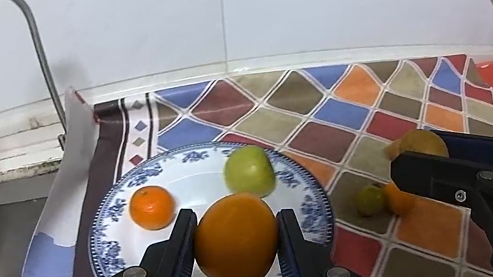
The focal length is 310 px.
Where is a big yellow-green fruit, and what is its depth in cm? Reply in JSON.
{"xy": [248, 171], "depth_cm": 27.1}
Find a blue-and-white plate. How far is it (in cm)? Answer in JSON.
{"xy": [190, 171], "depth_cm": 32.8}
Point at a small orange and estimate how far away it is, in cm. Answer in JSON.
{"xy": [152, 207], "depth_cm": 25.5}
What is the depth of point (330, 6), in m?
0.426
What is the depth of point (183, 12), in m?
0.384
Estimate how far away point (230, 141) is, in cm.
37.8
